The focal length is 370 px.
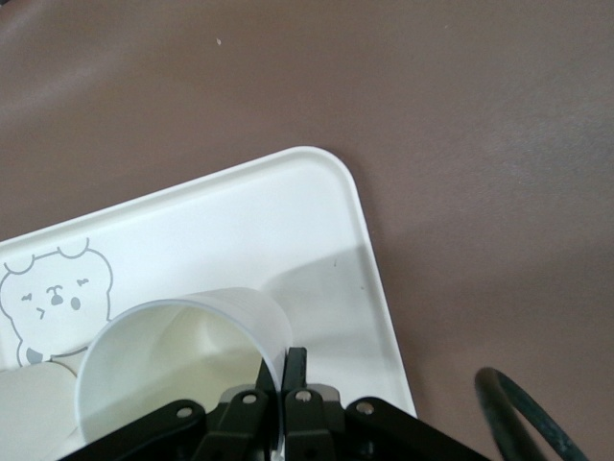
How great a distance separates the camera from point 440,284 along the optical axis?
8.81 inches

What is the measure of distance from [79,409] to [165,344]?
54mm

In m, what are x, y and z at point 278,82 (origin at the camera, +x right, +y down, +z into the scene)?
(-0.020, -0.098, 0.243)

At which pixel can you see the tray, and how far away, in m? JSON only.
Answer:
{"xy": [317, 221], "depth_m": 0.235}

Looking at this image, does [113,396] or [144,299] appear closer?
[113,396]

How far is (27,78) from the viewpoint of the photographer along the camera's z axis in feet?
0.922

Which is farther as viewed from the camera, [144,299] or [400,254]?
[144,299]

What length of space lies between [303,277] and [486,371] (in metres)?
0.122

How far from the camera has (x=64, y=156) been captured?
0.275 metres

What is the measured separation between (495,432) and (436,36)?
212 millimetres

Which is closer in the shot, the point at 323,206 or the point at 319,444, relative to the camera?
the point at 319,444

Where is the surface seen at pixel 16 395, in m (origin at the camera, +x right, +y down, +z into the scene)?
(-0.213, 0.119, 0.268)

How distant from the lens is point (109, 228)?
0.266 m

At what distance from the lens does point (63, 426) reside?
0.263 metres

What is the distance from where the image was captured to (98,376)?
0.462ft

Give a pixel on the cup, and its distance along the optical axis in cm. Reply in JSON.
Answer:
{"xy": [183, 356], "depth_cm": 19.3}

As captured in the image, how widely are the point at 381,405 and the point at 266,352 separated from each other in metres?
0.044

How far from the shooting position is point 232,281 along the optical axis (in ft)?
0.812

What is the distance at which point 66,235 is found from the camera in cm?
27.2
